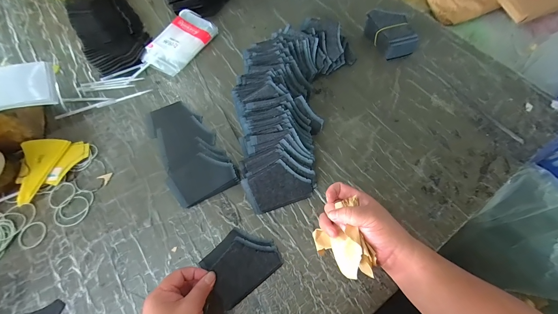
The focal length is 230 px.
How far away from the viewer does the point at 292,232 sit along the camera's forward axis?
0.373m

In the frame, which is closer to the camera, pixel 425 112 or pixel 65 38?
pixel 425 112

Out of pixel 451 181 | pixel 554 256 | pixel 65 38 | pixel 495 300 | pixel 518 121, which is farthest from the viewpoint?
pixel 65 38

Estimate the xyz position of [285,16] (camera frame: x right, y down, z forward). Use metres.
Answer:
(0.016, -0.346, 0.578)

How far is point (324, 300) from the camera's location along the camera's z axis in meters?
0.329

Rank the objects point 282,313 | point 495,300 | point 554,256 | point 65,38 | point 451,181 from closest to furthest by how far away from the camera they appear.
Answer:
1. point 495,300
2. point 282,313
3. point 451,181
4. point 554,256
5. point 65,38

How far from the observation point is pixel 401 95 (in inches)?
18.53

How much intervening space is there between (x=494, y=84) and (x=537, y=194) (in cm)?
25.9

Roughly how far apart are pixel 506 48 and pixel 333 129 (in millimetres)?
499

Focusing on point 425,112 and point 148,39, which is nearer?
point 425,112

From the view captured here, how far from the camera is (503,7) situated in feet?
1.866

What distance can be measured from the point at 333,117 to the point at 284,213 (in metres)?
0.211

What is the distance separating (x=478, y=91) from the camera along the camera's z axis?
466mm

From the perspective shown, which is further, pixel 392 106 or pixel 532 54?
pixel 532 54

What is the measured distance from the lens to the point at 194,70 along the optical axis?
0.526 m

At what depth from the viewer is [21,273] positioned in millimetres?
359

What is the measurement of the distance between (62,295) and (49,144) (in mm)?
270

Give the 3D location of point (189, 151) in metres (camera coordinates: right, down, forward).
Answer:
(-0.167, -0.009, 0.438)

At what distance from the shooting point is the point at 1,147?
16.10 inches

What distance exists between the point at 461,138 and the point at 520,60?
1.005 ft

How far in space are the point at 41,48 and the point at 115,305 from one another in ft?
2.024

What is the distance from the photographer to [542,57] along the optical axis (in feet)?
1.718

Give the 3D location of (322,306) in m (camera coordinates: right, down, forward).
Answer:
(0.060, 0.207, 0.327)
